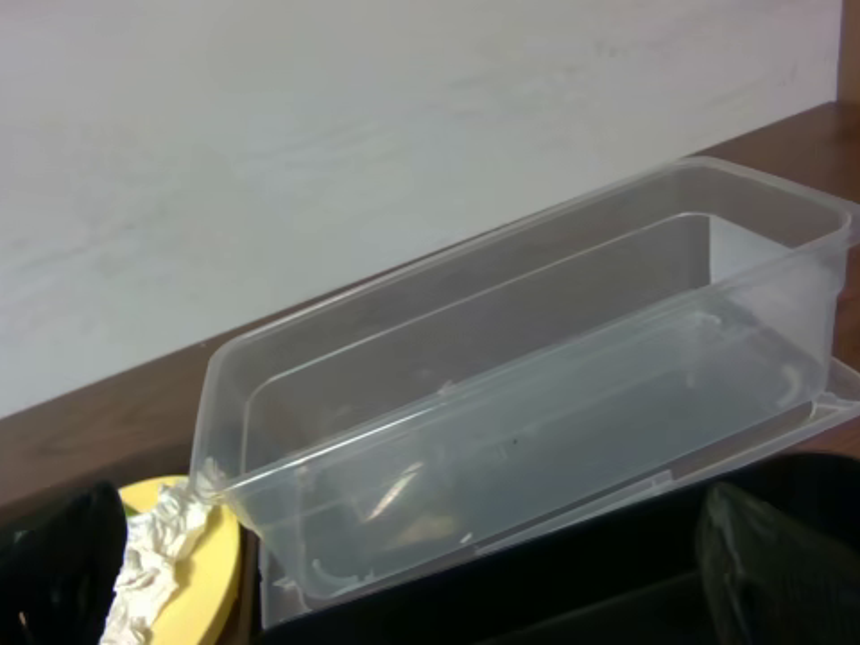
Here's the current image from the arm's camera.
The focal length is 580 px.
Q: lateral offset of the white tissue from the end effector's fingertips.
left 14.4 cm
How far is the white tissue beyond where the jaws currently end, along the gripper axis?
around 19.4 cm
